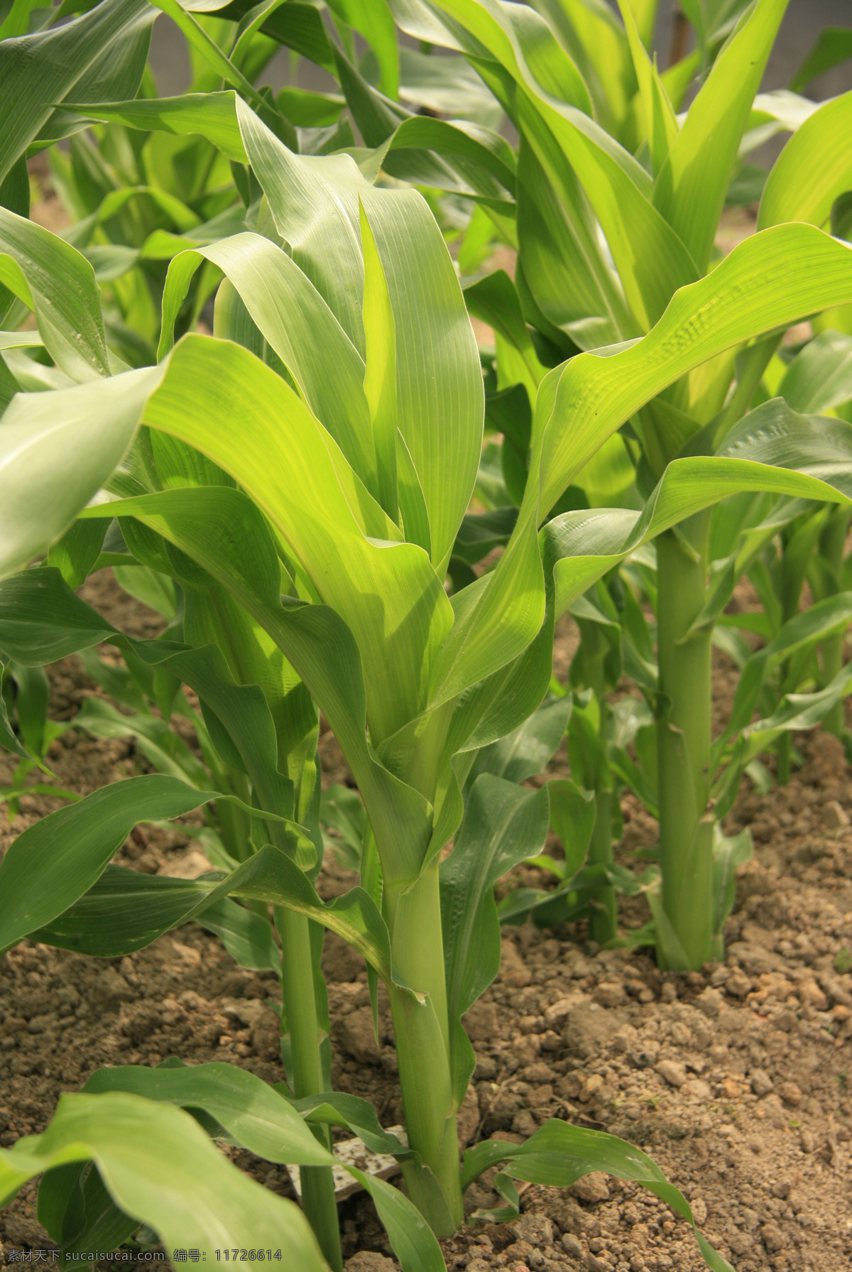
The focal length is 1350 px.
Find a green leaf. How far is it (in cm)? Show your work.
Location: (316, 477)
Edge pixels: (182, 344), (426, 675)
Apparent size = √((426 - 182)² + (675 - 344)²) = 411 px
Actual size ≈ 15.9 cm
Distance from the camera = focal length × actual size / apparent size = 1350 × 15.9 / 411 = 52.2 cm
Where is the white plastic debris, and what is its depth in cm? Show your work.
Location: (358, 1160)
Edge pixels: (295, 1188), (407, 1144)
Apparent size = √((407 - 295)² + (1188 - 1144)²) = 120 px
Actual size ≈ 6.3 cm
Distance from the camera = focal length × actual size / apparent size = 1350 × 6.3 / 120 = 70.9 cm
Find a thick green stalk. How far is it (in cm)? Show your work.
Location: (683, 743)
Edge pixels: (683, 525), (687, 964)
Apparent size = √((687 - 683)² + (964 - 525)²) = 439 px
Actual size ≈ 26.3 cm
Distance from the camera = focal length × actual size / apparent size = 1350 × 26.3 / 439 = 80.9 cm
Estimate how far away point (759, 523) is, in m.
0.84
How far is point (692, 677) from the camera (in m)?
0.80
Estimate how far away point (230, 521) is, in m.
0.55
